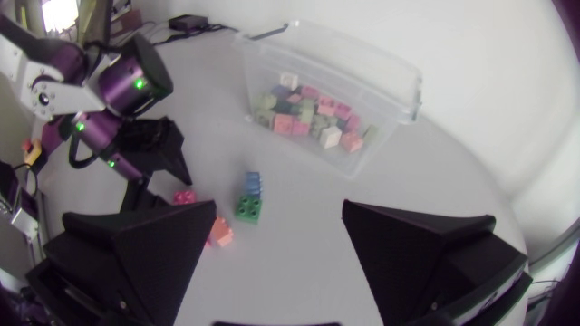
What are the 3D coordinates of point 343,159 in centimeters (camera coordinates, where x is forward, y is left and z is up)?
(32.6, -10.1, -1.2)

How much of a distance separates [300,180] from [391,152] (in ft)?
0.71

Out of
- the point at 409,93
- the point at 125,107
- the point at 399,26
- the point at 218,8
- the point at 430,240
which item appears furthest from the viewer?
the point at 218,8

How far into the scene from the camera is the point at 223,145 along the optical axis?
36.7 centimetres

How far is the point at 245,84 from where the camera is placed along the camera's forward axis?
1.643ft

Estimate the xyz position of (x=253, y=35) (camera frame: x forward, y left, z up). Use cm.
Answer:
(30.7, 4.8, 19.8)

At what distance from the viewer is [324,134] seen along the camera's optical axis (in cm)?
31.3

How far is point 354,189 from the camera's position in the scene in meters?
0.33

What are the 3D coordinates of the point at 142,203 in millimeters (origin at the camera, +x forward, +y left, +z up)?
(189, 156, -57)

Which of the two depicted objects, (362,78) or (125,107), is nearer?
(125,107)

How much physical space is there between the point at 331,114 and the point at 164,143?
0.21m

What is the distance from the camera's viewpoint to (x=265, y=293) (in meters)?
0.22

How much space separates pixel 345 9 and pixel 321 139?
451 millimetres

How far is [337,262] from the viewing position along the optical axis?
25.1 centimetres

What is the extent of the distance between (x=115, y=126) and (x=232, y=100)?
0.31 meters

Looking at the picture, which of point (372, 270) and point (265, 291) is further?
point (265, 291)

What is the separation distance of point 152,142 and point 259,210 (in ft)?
0.58

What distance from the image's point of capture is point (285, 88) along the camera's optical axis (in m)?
0.29

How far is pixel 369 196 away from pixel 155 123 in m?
0.33

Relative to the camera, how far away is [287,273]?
0.24 meters

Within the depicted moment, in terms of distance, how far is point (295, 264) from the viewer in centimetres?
24.6

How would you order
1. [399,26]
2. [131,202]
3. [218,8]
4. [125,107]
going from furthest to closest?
[218,8]
[399,26]
[131,202]
[125,107]
